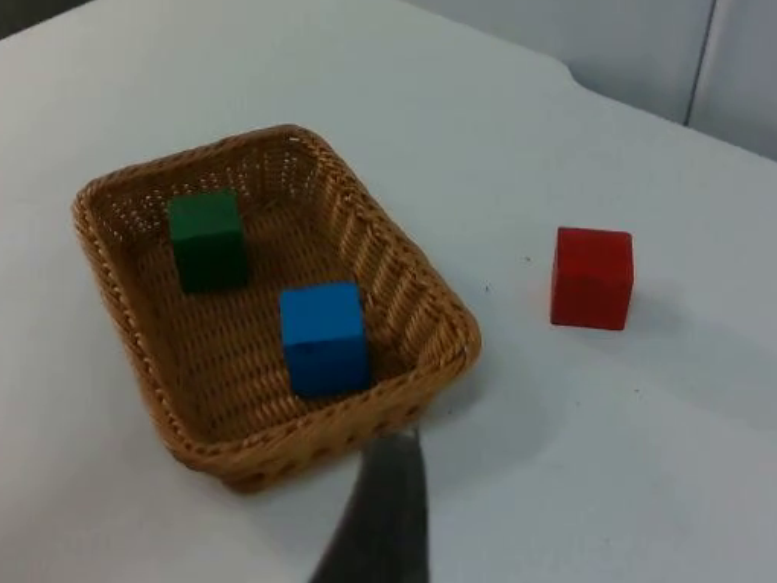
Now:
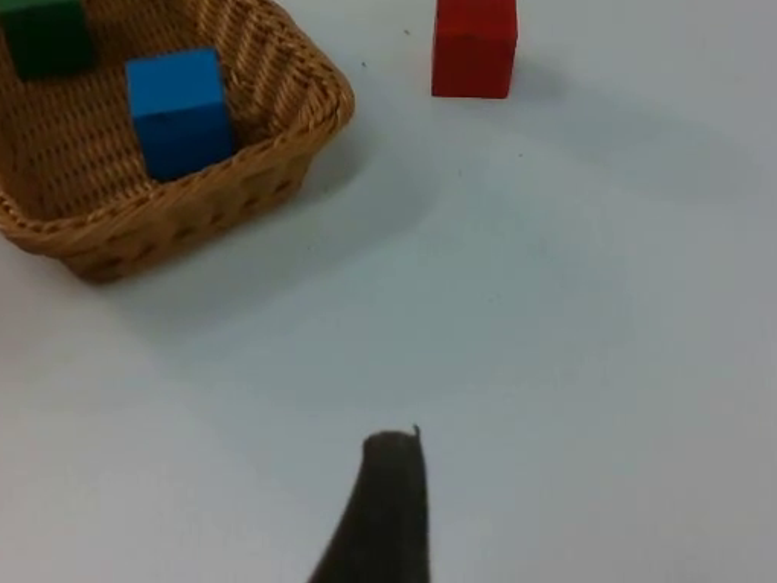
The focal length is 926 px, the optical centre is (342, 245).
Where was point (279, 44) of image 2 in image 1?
[413, 279]
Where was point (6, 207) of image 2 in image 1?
[175, 428]
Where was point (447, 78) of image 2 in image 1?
[565, 310]
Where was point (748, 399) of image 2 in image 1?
out of view
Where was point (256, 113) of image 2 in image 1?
[389, 335]
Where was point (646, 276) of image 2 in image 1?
[759, 525]
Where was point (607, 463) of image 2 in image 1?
out of view
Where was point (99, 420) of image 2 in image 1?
out of view
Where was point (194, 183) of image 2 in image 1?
[336, 414]
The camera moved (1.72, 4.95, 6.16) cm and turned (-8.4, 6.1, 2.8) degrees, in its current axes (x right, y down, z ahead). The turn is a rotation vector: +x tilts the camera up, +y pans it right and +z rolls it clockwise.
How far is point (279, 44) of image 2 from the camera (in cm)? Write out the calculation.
In image 1: (413, 279)
Lens distortion: small
Without the rotation = (413, 279) rotated by (8.4, -6.1, -2.8) degrees = (312, 142)
Disparity in y = 142 - 44 = 98 px
Pixels from centre = 142 - 245 = -103 px
Depth = (focal length × move down - pixels from centre × move ahead) / disparity = (926 × 4.95 - (-103) × 6.16) / 98 = (4583.7 - (-634.48)) / 98 = 5218.18 / 98 = 53.2 cm
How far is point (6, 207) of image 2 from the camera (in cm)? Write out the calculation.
In image 1: (175, 428)
Lens distortion: small
Without the rotation = (175, 428) rotated by (8.4, -6.1, -2.8) degrees = (81, 303)
Disparity in y = 303 - 207 = 96 px
Pixels from centre = 303 - 245 = 58 px
Depth = (focal length × move down - pixels from centre × move ahead) / disparity = (926 × 4.95 - 58 × 6.16) / 96 = (4583.7 - 357.28) / 96 = 4226.42 / 96 = 44.0 cm
